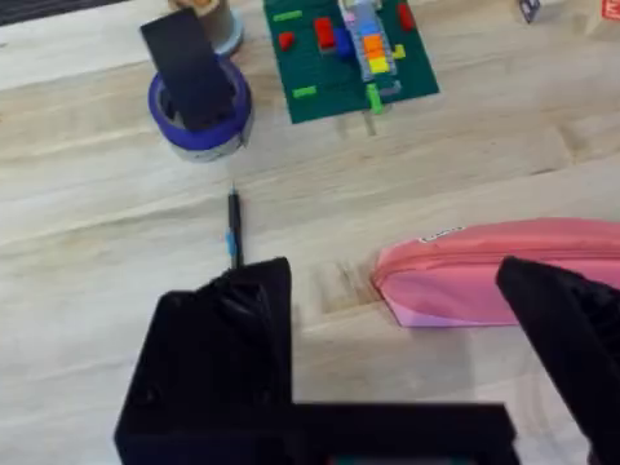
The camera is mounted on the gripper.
nearer the camera? the bag at x=466, y=275 or the black pen at x=233, y=231
A) the bag B) the black pen
Answer:
A
Tell me how far into the scene the blue tape roll at x=211, y=136 sits, measured from the camera.
A) 44.6 centimeters B) 28.0 centimeters
Answer:
A
Tell me the distance from the camera to pixel x=9, y=198.
A) 25.1 centimeters B) 47.5 centimeters
Answer:
B
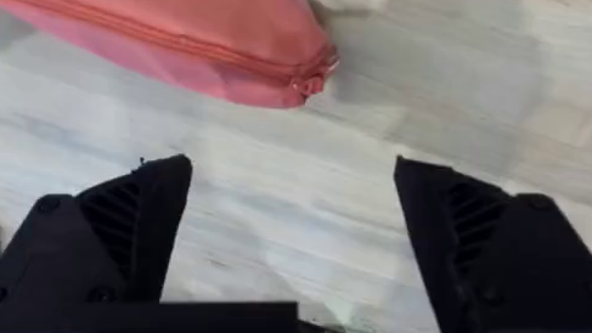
nearer the camera? pixel x=539, y=55 or the bag at x=140, y=17
A) pixel x=539, y=55 B) the bag at x=140, y=17
Answer:
B
Tell me how far into the scene pixel x=46, y=151 sits, measured from the camera.
A) 42.5 centimeters B) 83.7 centimeters
Answer:
A
Tell me the distance from the camera to pixel x=411, y=293.
A) 20.8 centimeters B) 45.4 centimeters C) 99.2 centimeters
Answer:
B
